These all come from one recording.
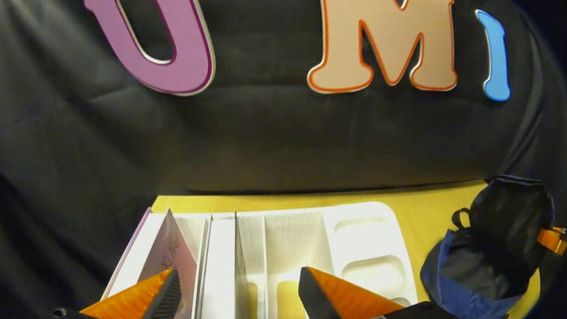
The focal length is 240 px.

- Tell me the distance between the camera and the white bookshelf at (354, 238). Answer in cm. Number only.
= 27.2
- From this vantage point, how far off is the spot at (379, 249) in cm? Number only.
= 24.6
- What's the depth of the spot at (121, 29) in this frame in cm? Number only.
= 25.9
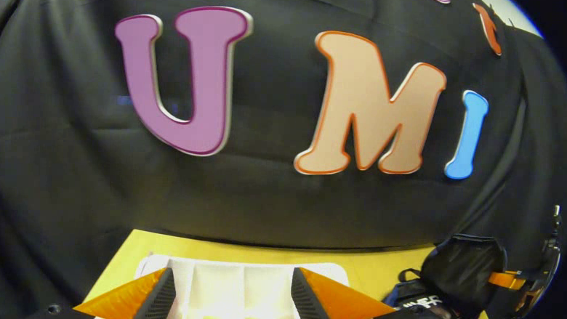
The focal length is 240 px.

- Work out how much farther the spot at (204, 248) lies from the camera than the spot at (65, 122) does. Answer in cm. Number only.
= 26.4
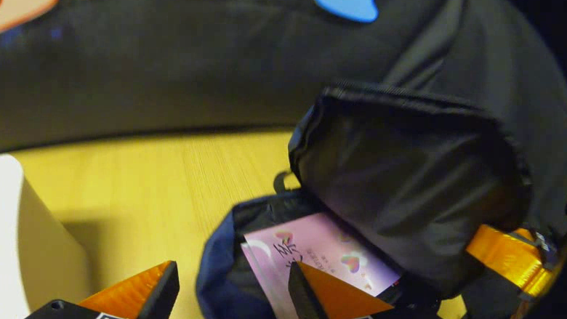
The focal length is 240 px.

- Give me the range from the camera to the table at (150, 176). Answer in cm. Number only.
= 33.0
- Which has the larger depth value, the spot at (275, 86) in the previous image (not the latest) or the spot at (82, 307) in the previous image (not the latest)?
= spot at (275, 86) in the previous image (not the latest)
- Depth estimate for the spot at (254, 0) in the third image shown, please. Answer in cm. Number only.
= 25.1
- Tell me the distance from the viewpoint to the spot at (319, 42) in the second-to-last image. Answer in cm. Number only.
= 37.2
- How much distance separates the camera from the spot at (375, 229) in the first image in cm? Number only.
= 28.2
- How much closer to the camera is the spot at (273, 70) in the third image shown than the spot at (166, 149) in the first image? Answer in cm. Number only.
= 6.3
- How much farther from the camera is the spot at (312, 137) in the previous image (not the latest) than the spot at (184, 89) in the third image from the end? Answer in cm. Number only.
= 9.8
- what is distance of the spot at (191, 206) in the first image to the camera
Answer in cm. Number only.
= 54.2
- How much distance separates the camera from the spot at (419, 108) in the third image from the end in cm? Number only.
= 40.0
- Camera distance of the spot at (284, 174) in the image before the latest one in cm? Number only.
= 47.9
